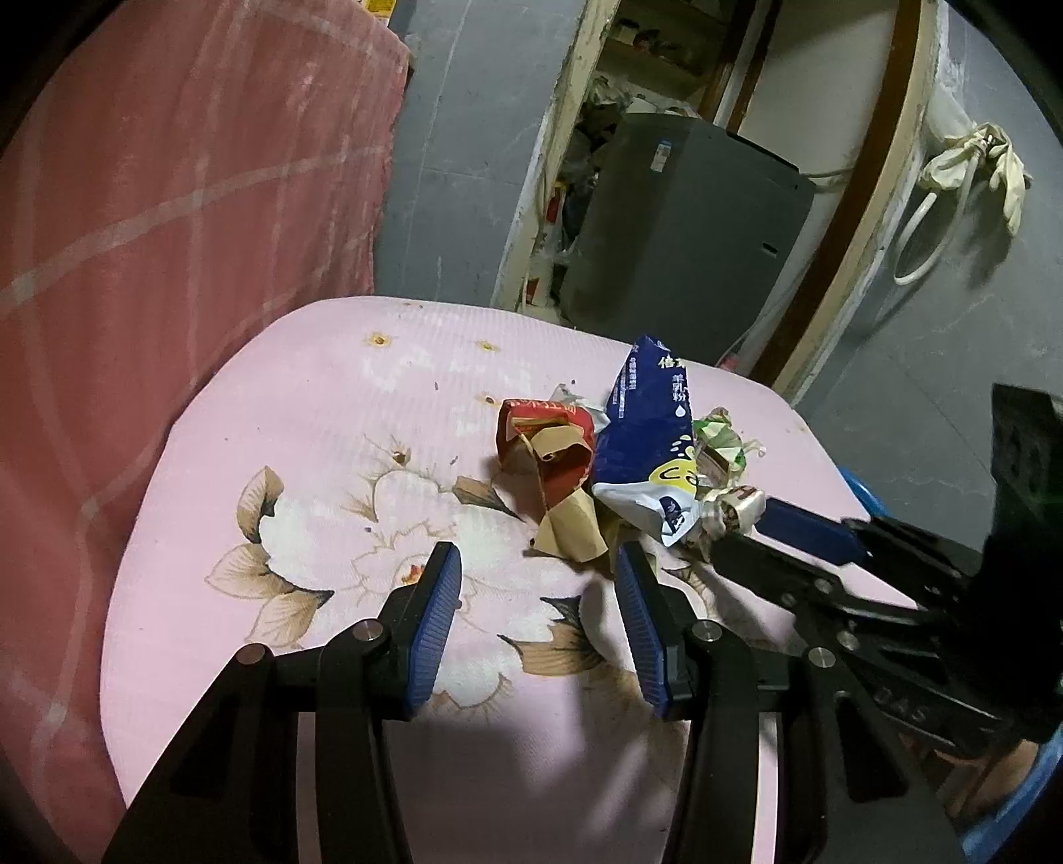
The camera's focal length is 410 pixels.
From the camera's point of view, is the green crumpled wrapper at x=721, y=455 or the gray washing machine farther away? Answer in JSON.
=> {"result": "gray washing machine"}
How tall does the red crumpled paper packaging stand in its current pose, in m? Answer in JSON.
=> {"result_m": 0.036}
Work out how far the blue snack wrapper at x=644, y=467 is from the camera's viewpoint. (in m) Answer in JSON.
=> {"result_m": 0.154}
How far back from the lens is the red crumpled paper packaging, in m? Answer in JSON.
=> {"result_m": 0.147}
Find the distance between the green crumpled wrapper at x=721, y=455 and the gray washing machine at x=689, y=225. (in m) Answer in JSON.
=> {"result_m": 0.980}
